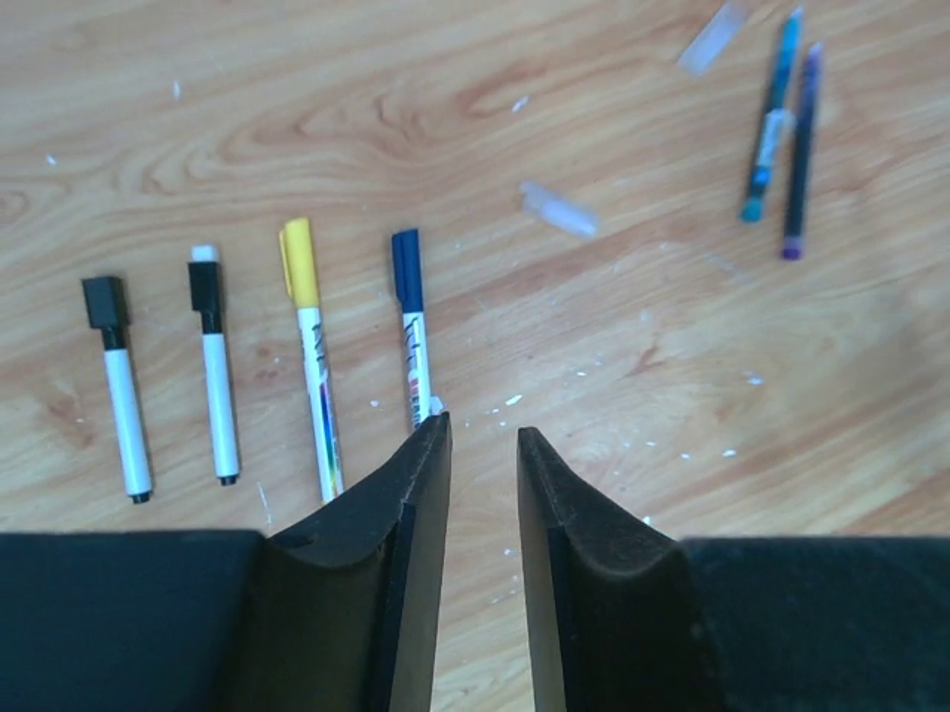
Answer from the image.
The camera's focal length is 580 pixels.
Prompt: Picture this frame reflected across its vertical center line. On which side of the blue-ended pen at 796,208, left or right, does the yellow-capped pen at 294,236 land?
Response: right

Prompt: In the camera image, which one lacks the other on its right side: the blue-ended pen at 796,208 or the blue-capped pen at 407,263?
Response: the blue-ended pen

